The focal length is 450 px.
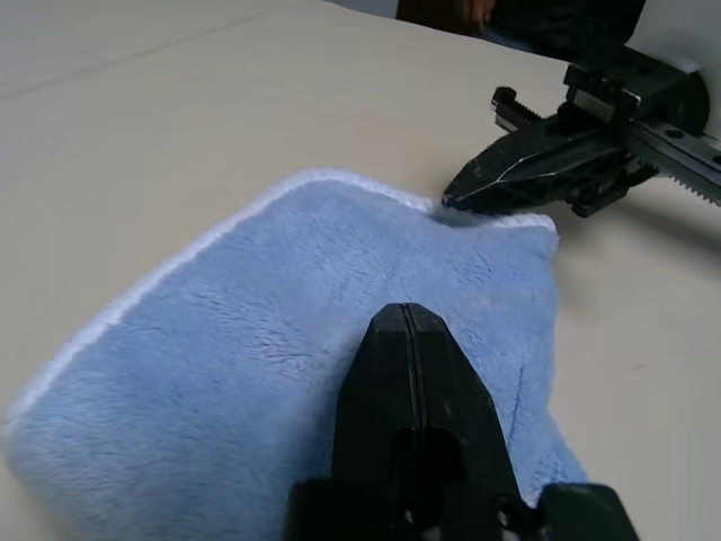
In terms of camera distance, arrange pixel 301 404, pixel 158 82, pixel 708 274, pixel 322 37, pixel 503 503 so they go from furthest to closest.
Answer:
pixel 322 37 → pixel 158 82 → pixel 708 274 → pixel 301 404 → pixel 503 503

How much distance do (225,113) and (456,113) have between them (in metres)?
0.20

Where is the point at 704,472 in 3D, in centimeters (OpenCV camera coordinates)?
(13.3, 7.6, 17.1)

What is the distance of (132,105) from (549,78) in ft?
1.45

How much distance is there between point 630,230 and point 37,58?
48.7cm

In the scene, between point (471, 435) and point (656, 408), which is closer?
point (471, 435)

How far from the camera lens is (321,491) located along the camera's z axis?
0.06 meters

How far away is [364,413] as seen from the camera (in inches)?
3.32

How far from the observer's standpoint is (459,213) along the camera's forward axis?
20.7cm

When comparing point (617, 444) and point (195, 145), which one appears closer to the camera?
point (617, 444)

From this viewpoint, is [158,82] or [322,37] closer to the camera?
[158,82]

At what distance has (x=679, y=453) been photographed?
176mm

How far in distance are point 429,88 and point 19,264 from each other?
37.0 centimetres

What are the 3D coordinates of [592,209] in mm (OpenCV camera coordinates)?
(116, -33, 222)

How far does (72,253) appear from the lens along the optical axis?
0.21m

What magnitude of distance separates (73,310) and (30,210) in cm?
8.4

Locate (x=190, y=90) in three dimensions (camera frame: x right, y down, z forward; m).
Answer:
(-0.140, -0.153, 0.366)

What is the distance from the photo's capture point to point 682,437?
18.1 centimetres

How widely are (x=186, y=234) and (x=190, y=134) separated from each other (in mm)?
115

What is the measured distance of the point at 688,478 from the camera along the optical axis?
168 millimetres

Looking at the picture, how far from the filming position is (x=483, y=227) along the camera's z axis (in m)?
0.20

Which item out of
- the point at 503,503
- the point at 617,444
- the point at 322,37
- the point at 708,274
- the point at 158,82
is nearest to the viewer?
the point at 503,503

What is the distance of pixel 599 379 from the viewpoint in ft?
0.65
